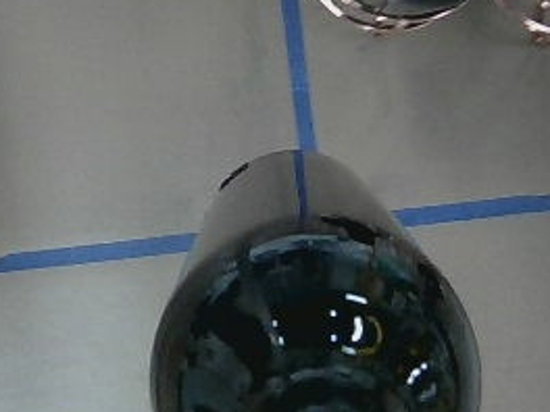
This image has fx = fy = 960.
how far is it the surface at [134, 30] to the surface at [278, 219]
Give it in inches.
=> 12.8
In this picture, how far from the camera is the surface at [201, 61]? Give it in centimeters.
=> 52.2
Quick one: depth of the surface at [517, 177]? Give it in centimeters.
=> 52.7
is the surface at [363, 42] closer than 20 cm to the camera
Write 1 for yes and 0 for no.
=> 0
